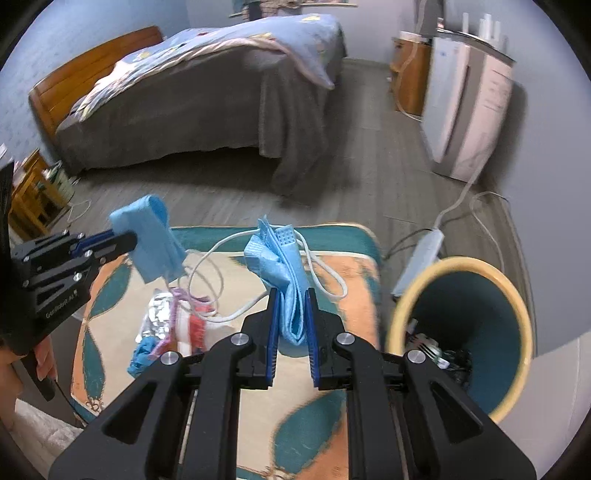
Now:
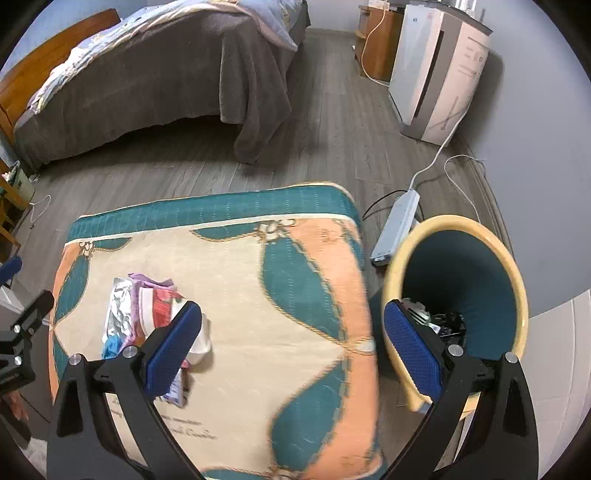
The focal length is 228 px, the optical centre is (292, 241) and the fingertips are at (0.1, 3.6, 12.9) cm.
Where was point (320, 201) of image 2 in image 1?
[344, 241]
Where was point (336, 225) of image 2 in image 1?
[356, 263]
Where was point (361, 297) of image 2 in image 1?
[371, 328]
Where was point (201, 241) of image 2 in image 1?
[236, 267]
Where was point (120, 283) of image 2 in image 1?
[160, 293]
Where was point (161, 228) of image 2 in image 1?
[202, 251]
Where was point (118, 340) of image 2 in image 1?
[153, 341]
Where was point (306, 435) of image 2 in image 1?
[305, 442]
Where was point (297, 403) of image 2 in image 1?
[302, 413]
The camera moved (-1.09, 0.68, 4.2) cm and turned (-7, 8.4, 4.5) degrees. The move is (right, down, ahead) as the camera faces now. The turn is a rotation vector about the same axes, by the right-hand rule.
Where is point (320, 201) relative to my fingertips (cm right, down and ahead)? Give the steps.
Same point in image 1: (344, 241)
Lens distortion: too large to triangulate
Estimated depth ≈ 29.3 cm
Right of the camera = (x - centre x) · depth / focal length = (320 - 292) · 29.3 / 228 = 3.6 cm
Down from the camera = (y - centre y) · depth / focal length = (201 - 241) · 29.3 / 228 = -5.1 cm
From the fingertips = (right, down, depth) - fingertips = (3.6, -5.1, 29.3) - (0.1, 3.6, 12.9) = (3.5, -8.7, 16.4) cm
Would closing now pinch that exact spot? no
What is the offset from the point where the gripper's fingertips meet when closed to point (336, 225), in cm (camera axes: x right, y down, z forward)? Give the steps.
Same point in image 1: (356, 263)
Lens distortion: too large to triangulate
Estimated depth ≈ 28.1 cm
Right of the camera = (x - centre x) · depth / focal length = (336 - 292) · 28.1 / 228 = 5.4 cm
Down from the camera = (y - centre y) · depth / focal length = (225 - 241) · 28.1 / 228 = -2.0 cm
From the fingertips = (right, down, depth) - fingertips = (5.4, -2.0, 28.1) - (0.1, 3.6, 12.9) = (5.3, -5.6, 15.2) cm
Would closing now pinch that exact spot? no
